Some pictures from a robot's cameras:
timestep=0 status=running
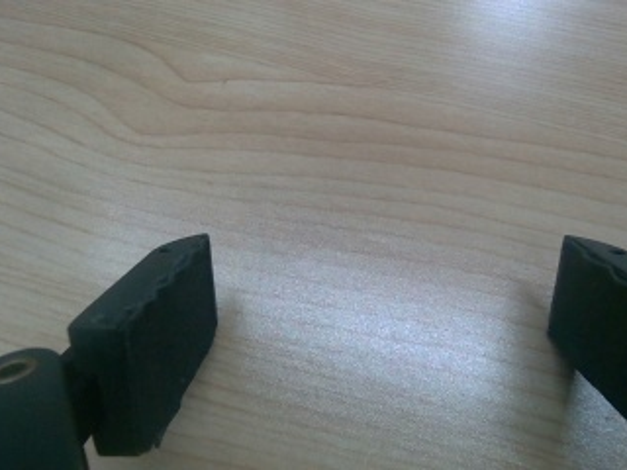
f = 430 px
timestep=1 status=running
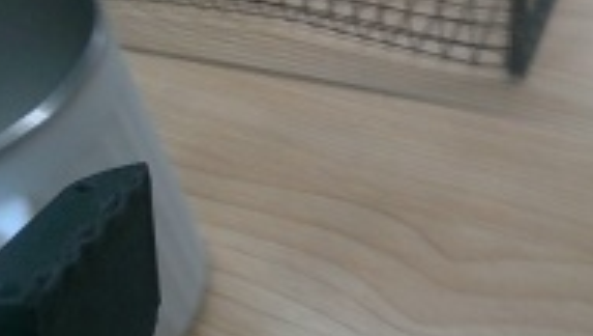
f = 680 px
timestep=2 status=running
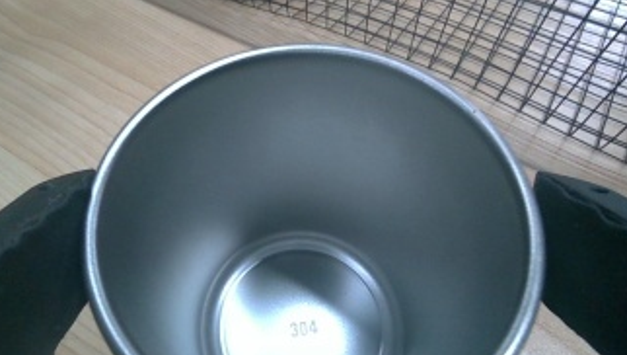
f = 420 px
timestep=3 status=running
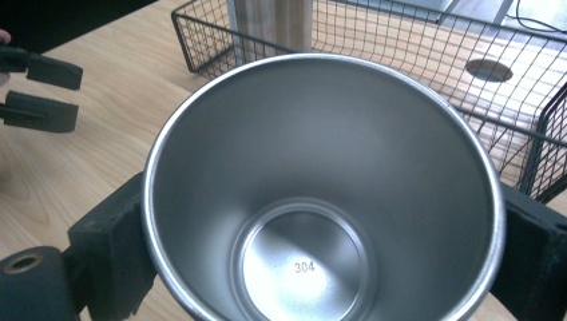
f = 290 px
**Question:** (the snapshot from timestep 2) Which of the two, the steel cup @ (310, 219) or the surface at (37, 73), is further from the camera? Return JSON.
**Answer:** {"result": "surface at (37, 73)"}

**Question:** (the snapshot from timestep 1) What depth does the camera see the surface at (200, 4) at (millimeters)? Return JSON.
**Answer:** {"result_mm": 349}

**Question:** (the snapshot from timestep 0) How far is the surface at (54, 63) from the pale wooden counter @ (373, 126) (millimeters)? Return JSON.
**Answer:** {"result_mm": 114}

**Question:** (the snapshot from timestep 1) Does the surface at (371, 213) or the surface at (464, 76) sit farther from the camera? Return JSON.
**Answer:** {"result": "surface at (464, 76)"}

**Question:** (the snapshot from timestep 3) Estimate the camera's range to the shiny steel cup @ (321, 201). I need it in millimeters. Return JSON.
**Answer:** {"result_mm": 113}

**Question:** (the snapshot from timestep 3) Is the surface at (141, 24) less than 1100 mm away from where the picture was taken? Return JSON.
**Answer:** {"result": true}

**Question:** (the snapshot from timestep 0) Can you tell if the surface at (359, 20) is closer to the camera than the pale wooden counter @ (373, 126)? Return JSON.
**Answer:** {"result": false}

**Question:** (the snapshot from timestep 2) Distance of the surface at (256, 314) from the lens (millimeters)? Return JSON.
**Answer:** {"result_mm": 117}

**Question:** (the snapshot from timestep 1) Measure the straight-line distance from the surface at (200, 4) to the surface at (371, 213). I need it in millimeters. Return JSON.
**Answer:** {"result_mm": 167}

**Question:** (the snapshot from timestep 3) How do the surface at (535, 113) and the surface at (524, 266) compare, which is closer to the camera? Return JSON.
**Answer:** {"result": "surface at (524, 266)"}

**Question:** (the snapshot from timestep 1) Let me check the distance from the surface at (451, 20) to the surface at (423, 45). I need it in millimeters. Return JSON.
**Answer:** {"result_mm": 19}

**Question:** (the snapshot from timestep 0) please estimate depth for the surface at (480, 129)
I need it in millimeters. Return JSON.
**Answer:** {"result_mm": 131}

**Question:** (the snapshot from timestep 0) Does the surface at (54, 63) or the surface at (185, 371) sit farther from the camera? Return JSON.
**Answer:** {"result": "surface at (54, 63)"}

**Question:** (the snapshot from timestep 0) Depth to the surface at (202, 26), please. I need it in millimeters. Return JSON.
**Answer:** {"result_mm": 160}

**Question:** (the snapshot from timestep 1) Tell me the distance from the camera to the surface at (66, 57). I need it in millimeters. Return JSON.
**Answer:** {"result_mm": 196}

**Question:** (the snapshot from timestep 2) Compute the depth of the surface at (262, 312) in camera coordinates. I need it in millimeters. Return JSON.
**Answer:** {"result_mm": 118}

